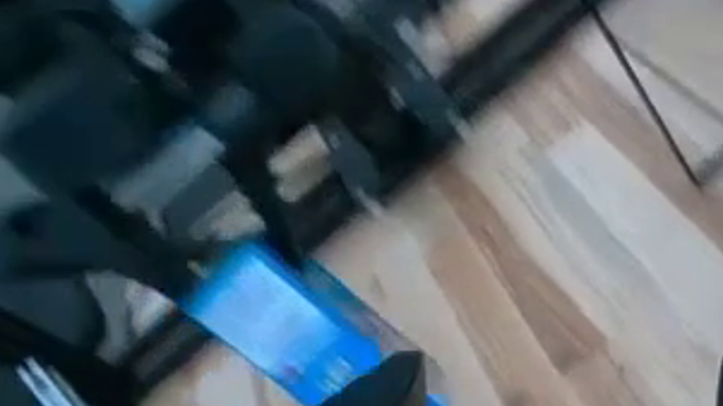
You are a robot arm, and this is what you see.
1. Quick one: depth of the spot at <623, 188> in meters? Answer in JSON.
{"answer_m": 0.557}
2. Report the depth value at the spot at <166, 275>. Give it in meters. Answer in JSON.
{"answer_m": 0.373}
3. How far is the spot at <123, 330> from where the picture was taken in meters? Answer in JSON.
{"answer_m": 0.869}
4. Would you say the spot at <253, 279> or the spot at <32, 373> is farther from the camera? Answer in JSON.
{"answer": "spot at <32, 373>"}
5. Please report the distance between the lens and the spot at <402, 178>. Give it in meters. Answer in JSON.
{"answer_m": 0.720}
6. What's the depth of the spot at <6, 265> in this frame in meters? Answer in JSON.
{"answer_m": 0.355}
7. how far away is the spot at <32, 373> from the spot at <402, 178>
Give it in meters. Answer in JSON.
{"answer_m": 0.370}
